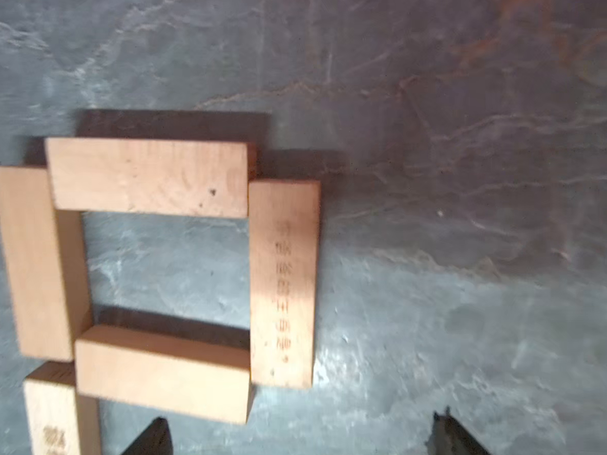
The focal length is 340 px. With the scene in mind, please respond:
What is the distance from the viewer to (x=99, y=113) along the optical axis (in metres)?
0.14

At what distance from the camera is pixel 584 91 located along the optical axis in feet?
0.39

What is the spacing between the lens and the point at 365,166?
0.429 ft

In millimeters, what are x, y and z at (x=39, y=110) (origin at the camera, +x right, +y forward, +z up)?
(-106, 139, 44)

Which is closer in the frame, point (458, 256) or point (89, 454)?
point (458, 256)

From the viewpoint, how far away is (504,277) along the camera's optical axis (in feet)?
0.43

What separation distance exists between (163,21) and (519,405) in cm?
19.9

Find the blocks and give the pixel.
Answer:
[149, 180]

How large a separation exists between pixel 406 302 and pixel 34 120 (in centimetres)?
16.5

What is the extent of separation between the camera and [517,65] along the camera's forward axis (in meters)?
0.12

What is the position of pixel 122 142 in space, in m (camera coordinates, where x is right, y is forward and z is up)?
(-0.065, 0.124, 0.028)

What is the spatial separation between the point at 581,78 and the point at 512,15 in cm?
3.0

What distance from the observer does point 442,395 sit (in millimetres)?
144

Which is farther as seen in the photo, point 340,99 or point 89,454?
point 89,454

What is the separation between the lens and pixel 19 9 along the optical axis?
133mm

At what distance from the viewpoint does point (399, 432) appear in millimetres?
150

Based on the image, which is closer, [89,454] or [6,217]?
[6,217]
